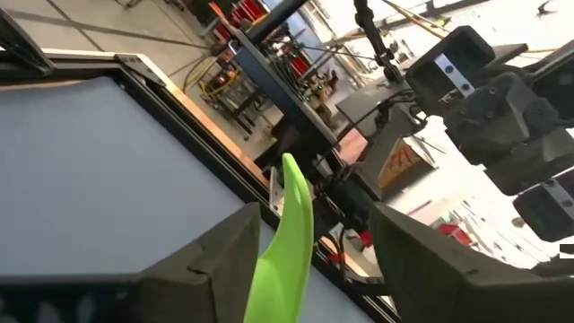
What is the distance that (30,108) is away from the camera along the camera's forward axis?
0.234 m

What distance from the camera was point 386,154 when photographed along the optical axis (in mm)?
530

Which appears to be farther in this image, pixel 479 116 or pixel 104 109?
pixel 104 109

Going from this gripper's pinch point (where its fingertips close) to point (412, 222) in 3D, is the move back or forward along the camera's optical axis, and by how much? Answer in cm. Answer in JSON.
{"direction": "back", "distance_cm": 2.4}

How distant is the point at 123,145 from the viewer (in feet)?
0.972

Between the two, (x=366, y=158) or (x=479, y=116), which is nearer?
(x=479, y=116)

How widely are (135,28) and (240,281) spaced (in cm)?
398.7

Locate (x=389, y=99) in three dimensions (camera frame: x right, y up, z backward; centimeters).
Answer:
(21.7, 14.1, -62.9)

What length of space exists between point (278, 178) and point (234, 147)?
0.345 ft

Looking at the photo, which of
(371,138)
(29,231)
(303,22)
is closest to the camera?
(29,231)

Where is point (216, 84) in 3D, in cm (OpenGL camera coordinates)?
(-100.2, 108.8, -398.9)

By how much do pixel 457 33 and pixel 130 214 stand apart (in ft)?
1.009

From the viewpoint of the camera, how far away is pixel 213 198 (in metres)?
0.369

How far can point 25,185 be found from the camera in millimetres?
188

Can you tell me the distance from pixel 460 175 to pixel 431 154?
19.12 inches

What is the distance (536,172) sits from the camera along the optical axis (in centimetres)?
20.9

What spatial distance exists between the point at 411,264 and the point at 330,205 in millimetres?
377

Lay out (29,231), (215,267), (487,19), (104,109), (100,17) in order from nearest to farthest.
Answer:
(215,267) < (29,231) < (104,109) < (100,17) < (487,19)

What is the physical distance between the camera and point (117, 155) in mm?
279

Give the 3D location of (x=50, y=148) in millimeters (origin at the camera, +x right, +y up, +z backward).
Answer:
(-185, 12, -223)

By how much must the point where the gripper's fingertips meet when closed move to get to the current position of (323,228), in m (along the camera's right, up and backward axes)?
(0.043, -0.083, -0.352)

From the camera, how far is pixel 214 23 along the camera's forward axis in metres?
5.033

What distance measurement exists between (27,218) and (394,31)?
4.360m

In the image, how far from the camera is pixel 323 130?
84.8 cm

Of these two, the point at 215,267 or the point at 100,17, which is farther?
the point at 100,17

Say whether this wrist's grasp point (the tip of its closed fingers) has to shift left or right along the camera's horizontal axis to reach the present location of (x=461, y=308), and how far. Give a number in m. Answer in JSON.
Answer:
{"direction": "right", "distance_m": 0.024}

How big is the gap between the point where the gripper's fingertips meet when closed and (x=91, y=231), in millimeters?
179
